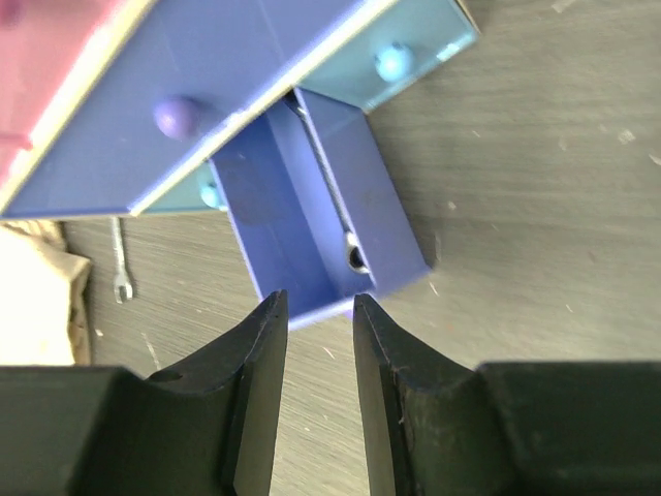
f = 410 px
[request] To stop the light blue knob seen at (396, 61) from being pushed sideways into the purple knob seen at (176, 114), which side of the light blue knob seen at (396, 61) should a stopper go on, right or left, as the camera sees it?
[reply] left
[request] If the light blue knob seen at (396, 61) were shoved sideways into the purple knob seen at (176, 114), which side of the light blue knob seen at (396, 61) would take the hit, right or left, as the camera sees it?
[reply] left
